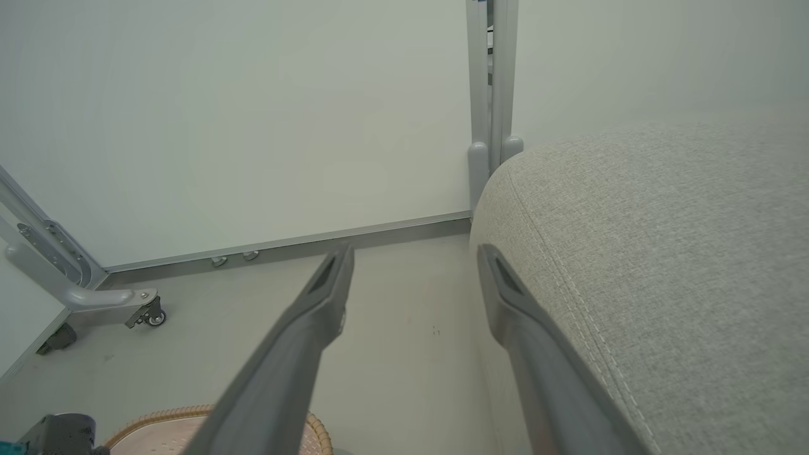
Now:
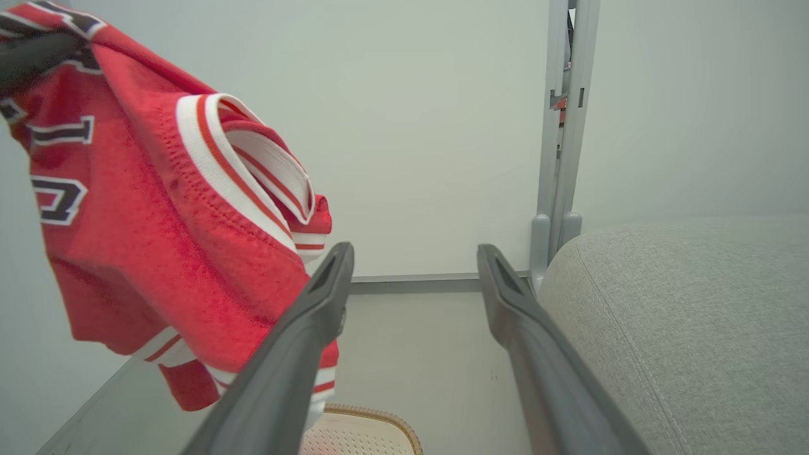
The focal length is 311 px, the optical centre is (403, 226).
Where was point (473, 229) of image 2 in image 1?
[402, 169]
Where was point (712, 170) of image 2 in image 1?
[663, 73]
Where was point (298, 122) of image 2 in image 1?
[151, 48]
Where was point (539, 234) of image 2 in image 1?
[477, 166]
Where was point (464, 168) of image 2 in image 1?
[380, 92]
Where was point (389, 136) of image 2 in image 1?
[275, 55]
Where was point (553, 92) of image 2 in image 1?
out of view
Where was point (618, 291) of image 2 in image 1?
[556, 220]
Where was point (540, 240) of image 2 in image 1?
[479, 173]
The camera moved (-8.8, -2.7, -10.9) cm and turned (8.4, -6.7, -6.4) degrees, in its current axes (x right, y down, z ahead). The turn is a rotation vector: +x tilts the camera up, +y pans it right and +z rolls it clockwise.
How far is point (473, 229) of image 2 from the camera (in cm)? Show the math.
In image 1: (402, 169)
Lens distortion: small
With the camera's turn undone = (402, 169) rotated by (-8.4, 6.7, 6.4) degrees = (442, 217)
Shift in x = 442 − 473 = -31 px
Pixels from centre = 442 − 403 = 39 px
Depth = (focal length × move right − pixels from centre × move ahead) / shift = (311 × (-8.8) − 39 × (-10.9)) / (-31) = (-2736.8 − (-425.1)) / (-31) = -2311.7 / (-31) = 74.6 cm
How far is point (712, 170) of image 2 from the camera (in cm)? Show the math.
In image 1: (663, 73)
Lens distortion: too large to triangulate
Depth ≈ 61.4 cm
